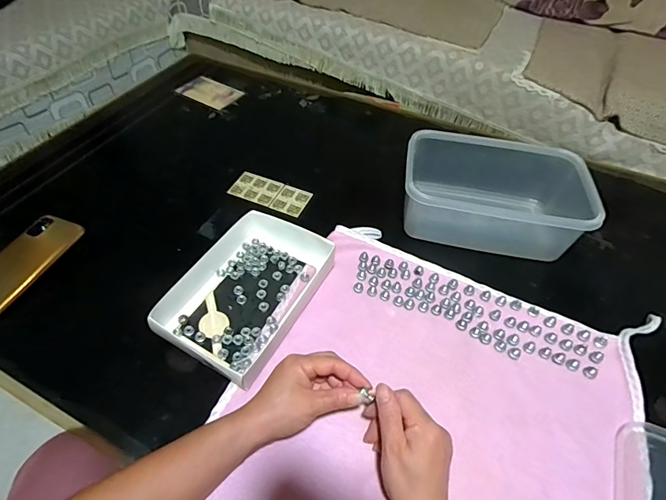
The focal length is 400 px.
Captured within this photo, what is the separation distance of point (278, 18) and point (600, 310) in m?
1.17

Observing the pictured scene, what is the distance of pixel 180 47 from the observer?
1.39 metres

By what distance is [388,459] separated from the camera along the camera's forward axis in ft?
1.12

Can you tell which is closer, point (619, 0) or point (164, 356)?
point (164, 356)

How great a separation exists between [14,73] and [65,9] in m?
0.27

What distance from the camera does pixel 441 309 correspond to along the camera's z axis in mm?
510

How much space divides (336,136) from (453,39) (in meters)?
0.68

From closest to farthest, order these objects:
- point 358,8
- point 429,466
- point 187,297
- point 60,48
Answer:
point 429,466 < point 187,297 < point 60,48 < point 358,8

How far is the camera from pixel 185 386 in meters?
0.42

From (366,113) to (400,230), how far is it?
12.45 inches

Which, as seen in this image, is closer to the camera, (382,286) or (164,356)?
(164,356)

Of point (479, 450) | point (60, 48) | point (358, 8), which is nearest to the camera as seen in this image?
point (479, 450)

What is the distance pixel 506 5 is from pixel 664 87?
1.778 feet

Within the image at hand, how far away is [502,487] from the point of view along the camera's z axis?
1.274 feet

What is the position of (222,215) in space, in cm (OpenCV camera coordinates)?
(-16.7, -5.1, 59.1)

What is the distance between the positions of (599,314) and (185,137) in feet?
2.20

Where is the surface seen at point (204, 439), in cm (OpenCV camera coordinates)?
(-11.2, 16.4, 34.0)

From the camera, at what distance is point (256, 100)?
31.86 inches

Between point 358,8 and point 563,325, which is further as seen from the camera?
point 358,8

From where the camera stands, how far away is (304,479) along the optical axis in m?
0.37

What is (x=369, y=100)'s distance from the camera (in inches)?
47.07

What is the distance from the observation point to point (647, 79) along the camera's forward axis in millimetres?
1129

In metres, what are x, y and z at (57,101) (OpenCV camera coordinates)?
(-0.752, -0.405, 1.033)
